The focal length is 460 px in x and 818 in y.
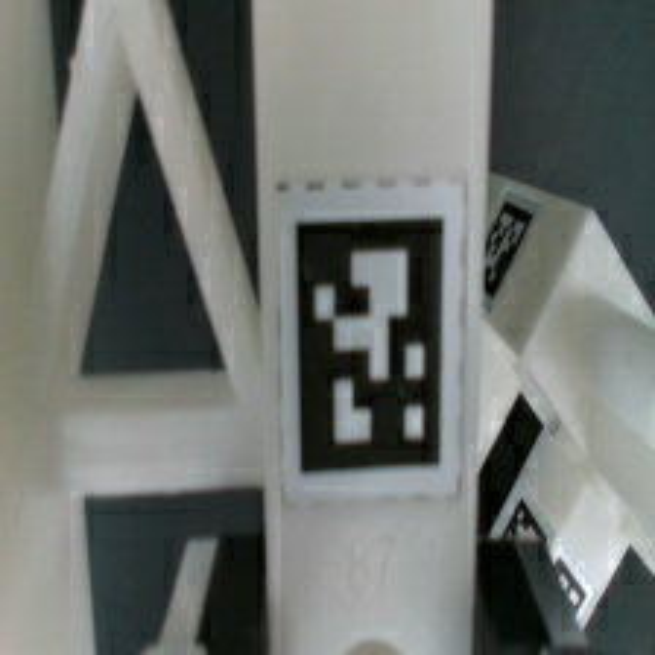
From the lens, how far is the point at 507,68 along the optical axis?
19.1cm

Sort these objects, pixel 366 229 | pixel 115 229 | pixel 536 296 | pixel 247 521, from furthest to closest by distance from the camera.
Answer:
pixel 247 521
pixel 115 229
pixel 536 296
pixel 366 229

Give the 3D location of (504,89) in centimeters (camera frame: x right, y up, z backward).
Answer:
(7.1, 5.4, -19.2)

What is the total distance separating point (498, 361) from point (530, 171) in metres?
0.056

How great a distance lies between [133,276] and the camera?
0.606 ft

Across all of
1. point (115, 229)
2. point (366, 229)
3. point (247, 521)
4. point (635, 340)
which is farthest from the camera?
point (247, 521)

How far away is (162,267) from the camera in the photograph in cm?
18.6

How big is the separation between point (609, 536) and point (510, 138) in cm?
10.2

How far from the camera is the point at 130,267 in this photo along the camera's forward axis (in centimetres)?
18.4

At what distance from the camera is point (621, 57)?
0.196m

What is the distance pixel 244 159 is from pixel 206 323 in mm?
42

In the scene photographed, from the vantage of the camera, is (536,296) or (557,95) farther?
(557,95)

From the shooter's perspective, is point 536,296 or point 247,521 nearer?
point 536,296

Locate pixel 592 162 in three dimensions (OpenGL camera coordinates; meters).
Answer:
(0.113, 0.039, -0.201)

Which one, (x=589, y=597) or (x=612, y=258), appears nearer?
(x=612, y=258)

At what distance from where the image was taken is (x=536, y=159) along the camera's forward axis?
0.198 m

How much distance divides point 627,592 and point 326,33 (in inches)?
9.95

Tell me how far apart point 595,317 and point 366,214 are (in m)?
0.089

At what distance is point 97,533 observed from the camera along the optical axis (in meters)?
0.199

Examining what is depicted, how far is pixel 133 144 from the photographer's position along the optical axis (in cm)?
17.7

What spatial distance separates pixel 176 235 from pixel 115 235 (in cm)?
2.3

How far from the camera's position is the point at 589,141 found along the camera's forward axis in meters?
0.200

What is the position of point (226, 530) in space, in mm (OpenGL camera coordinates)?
(-47, -52, -206)
